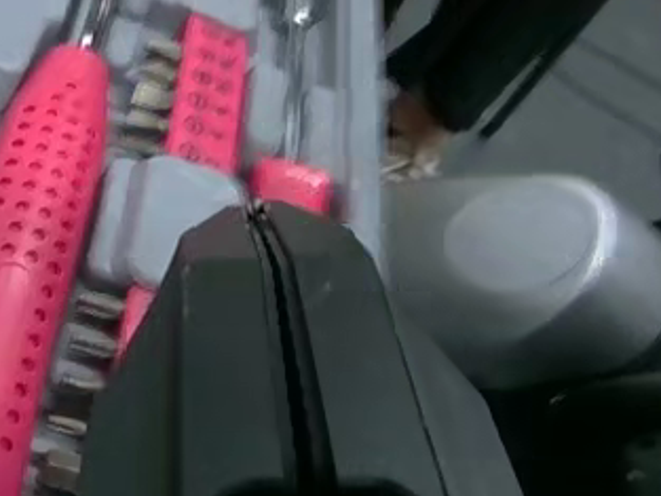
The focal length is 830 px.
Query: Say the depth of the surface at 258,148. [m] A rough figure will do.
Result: 0.19
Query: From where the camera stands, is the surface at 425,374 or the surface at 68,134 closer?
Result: surface at 425,374
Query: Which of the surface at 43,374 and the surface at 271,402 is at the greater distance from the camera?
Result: surface at 43,374
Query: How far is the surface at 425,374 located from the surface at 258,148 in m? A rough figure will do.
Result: 0.13
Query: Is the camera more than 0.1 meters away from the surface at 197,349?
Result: No.
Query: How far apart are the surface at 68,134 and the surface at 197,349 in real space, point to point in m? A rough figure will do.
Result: 0.11
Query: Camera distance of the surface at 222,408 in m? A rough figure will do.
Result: 0.06
